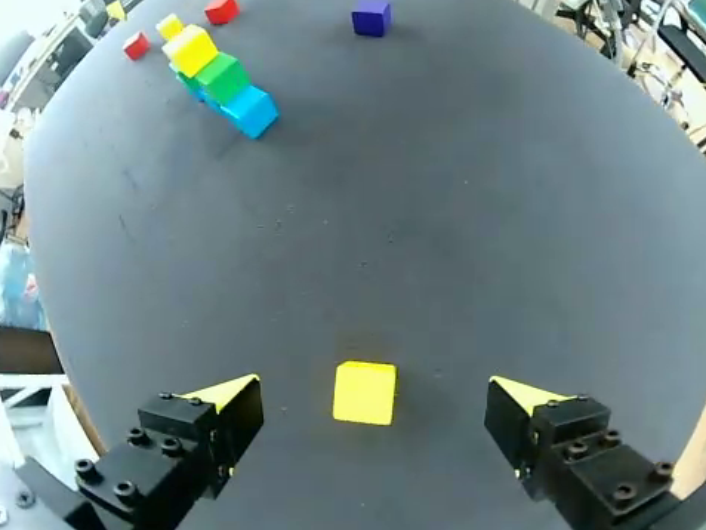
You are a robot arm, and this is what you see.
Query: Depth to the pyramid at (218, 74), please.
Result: 183 millimetres
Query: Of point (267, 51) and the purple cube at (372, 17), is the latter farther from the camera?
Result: No
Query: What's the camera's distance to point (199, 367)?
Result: 202 millimetres
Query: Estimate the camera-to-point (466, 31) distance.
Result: 236 millimetres
